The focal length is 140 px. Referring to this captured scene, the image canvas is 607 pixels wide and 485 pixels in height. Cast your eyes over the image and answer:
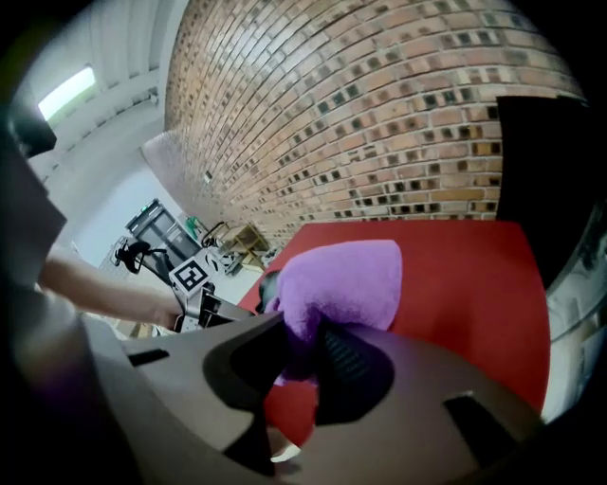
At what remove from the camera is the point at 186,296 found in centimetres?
21.8

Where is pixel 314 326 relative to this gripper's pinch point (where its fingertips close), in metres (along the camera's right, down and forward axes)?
(0.016, 0.006, -0.017)

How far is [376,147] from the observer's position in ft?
1.571

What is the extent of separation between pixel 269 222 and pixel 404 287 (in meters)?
1.333

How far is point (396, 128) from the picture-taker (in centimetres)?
38.3

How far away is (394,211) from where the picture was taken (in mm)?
631

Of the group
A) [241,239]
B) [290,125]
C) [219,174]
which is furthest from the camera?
[241,239]

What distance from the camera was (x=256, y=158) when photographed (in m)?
0.882

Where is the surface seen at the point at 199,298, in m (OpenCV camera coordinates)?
(-0.194, 0.112, 0.226)

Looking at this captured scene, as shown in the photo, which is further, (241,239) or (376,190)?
(241,239)

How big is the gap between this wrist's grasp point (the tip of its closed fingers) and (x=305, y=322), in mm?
23

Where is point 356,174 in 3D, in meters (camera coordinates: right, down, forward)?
(0.256, -0.308, 0.617)

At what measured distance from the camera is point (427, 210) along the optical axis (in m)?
0.521

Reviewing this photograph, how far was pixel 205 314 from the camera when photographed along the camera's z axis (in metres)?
0.228

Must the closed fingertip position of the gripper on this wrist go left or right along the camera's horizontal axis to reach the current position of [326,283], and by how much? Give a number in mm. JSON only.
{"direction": "right", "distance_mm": 24}

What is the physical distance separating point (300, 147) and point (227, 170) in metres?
0.873

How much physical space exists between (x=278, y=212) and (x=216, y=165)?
2.677 ft

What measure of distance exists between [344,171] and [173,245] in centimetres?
633.0

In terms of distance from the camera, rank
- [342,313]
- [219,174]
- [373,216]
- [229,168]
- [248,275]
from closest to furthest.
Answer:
[342,313] → [373,216] → [229,168] → [219,174] → [248,275]

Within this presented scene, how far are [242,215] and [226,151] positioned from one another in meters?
0.856

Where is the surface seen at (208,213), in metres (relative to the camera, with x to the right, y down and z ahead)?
(-2.020, -0.569, 2.741)

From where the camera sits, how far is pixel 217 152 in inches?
41.18

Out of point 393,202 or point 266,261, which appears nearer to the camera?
point 393,202

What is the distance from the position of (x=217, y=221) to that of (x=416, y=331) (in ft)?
10.489

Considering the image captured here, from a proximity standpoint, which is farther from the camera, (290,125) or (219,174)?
(219,174)

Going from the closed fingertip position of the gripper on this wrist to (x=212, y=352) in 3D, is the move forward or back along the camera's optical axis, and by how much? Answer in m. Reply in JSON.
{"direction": "back", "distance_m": 0.068}

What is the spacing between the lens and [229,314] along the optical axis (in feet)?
0.807
